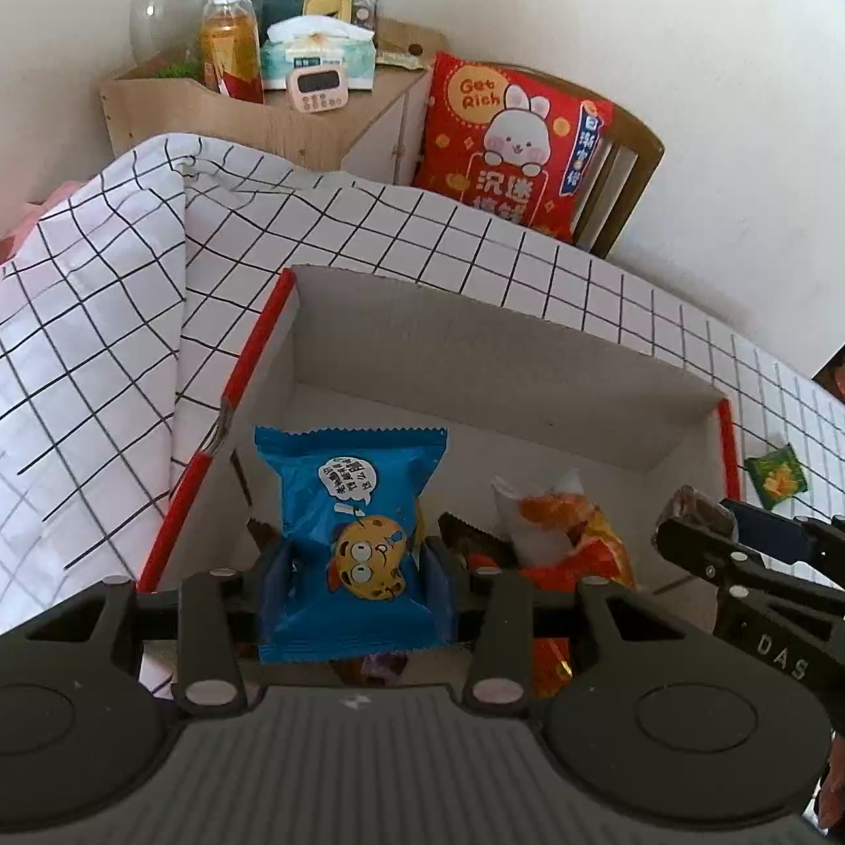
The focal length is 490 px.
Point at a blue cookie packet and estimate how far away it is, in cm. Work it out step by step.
Position in the image: (355, 533)
Edge pixels: (351, 429), (356, 655)
Size in the image = sqrt((356 - 351)**2 + (655 - 429)**2) = 226 px
Physical size ~ 6.9 cm
Distance from the camera = focal length * physical size / size in the image = 490 * 6.9 / 226 = 15.0 cm
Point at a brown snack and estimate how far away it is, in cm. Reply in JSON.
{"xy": [694, 513], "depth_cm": 17.3}
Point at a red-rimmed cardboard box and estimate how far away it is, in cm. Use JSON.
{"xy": [491, 363], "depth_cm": 27.8}
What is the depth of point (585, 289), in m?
0.419
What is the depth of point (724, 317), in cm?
97.8
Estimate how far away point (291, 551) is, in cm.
13.3
